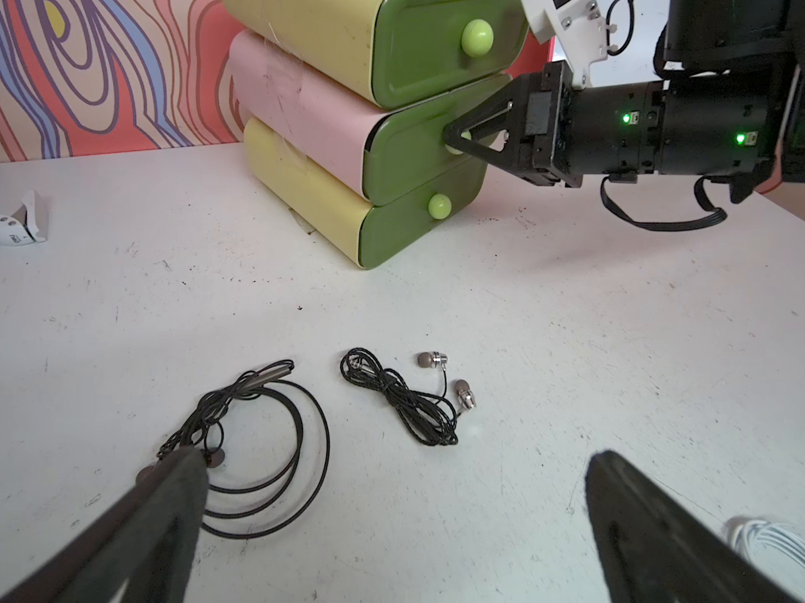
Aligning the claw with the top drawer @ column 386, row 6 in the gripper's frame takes 1.1 cm left and 11.0 cm up.
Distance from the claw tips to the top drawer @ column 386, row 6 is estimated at 22.8 cm.
